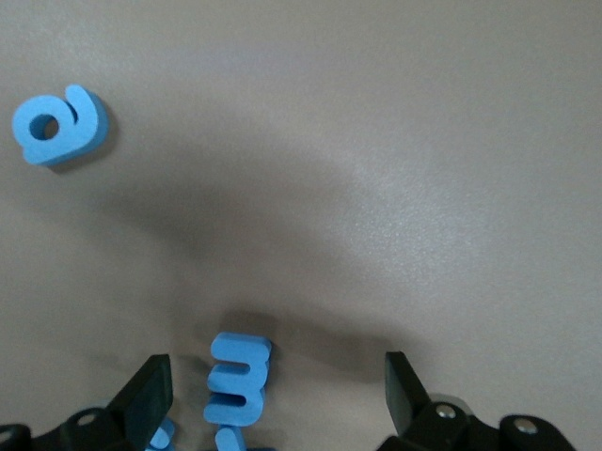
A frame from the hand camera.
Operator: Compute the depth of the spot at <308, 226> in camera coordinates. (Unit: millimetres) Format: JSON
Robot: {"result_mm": 148}
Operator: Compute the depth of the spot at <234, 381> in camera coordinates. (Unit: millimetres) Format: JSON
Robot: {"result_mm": 146}
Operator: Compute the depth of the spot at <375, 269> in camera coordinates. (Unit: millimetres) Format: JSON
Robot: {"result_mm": 150}
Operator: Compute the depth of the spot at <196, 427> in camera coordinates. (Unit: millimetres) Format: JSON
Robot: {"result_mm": 154}
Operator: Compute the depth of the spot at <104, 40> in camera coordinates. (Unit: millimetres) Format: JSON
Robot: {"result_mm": 141}
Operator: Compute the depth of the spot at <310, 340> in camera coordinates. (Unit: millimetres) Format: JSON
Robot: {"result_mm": 152}
